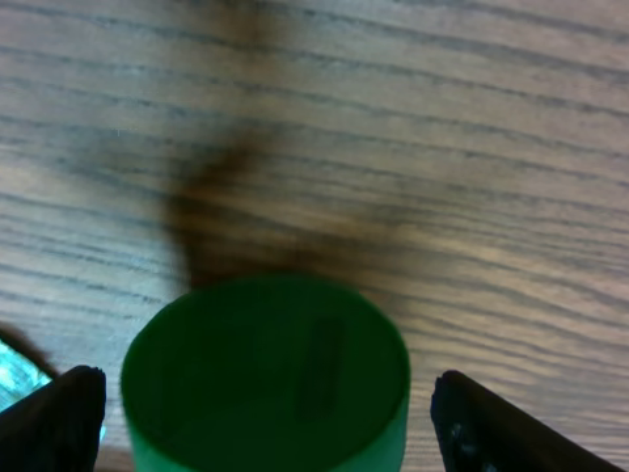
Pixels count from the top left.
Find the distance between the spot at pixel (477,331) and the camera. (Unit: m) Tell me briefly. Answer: The spot at pixel (477,331) lies at roughly 0.155 metres from the camera.
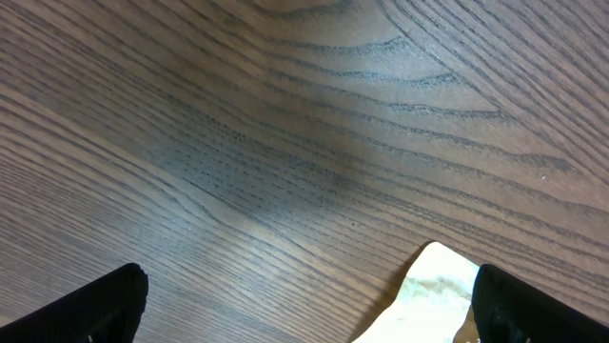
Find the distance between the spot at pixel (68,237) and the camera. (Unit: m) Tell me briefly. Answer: The spot at pixel (68,237) lies at roughly 0.189 metres from the camera.
